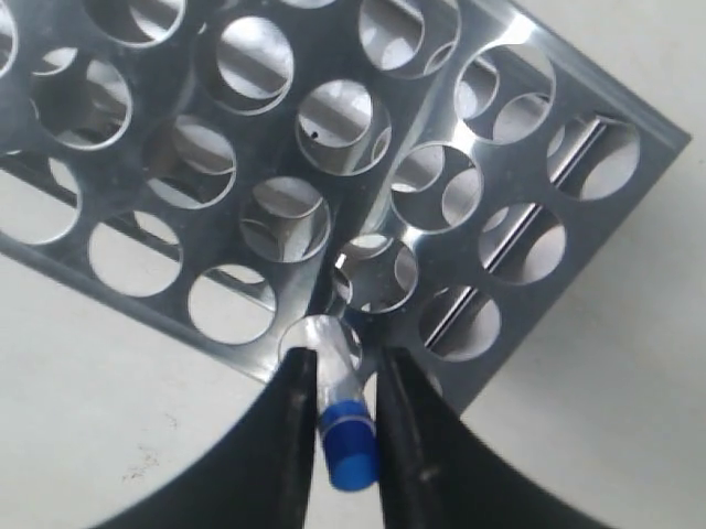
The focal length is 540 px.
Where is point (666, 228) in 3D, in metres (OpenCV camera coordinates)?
(0.133, -0.006, 0.232)

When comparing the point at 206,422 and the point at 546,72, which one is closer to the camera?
the point at 546,72

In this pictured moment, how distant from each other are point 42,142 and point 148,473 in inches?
7.23

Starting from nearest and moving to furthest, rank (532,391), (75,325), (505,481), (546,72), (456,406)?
(505,481) < (546,72) < (456,406) < (75,325) < (532,391)

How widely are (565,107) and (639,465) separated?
0.728 feet

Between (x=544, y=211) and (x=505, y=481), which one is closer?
(x=505, y=481)

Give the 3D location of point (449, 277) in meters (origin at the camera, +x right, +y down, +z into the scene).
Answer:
(0.025, 0.009, 0.136)

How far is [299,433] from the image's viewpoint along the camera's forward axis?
0.08 meters

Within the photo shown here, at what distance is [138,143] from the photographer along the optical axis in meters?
0.12

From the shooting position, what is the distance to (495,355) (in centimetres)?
14.4

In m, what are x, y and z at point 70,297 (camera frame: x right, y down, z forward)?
(-0.114, 0.022, 0.222)

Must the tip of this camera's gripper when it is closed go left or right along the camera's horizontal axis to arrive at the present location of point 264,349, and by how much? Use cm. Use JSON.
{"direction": "left", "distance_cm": 2.2}

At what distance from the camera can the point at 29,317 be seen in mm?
223

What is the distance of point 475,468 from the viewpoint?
7.3 cm

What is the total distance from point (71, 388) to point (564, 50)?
229mm

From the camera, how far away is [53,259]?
0.421 ft

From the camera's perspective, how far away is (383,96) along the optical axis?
122 mm

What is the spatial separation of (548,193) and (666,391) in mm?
181

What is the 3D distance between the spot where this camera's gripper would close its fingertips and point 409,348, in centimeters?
2.8

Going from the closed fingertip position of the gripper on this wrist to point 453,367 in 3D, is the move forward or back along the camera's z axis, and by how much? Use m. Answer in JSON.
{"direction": "forward", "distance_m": 0.024}

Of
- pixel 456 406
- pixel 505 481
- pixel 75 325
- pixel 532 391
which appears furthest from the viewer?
pixel 532 391

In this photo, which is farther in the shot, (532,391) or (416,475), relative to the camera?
(532,391)

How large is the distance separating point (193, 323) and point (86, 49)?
0.07 meters

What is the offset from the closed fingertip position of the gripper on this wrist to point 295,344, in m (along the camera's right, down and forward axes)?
(-0.014, -0.006, 0.019)

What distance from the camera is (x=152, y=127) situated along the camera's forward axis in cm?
12.2

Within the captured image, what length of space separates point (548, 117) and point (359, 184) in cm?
4.6

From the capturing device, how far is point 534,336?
0.24 metres
